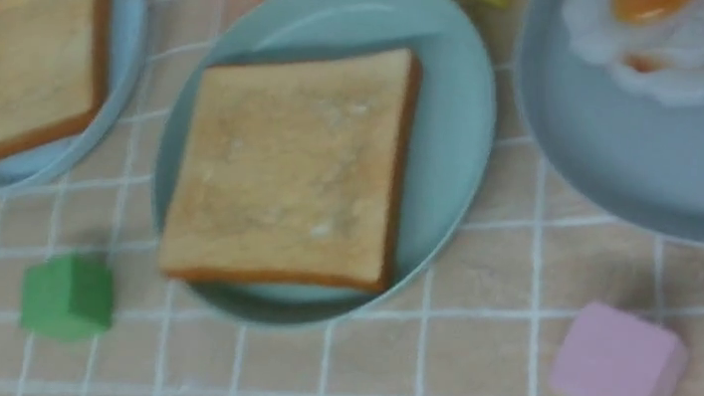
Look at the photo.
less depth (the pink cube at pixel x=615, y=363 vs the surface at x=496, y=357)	The pink cube at pixel x=615, y=363
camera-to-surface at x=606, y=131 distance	0.399m
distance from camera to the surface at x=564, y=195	0.399m
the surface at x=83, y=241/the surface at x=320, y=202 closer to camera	The surface at x=320, y=202
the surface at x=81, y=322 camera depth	0.462m
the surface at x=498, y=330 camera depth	0.388m
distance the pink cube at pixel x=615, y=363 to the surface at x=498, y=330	0.067m
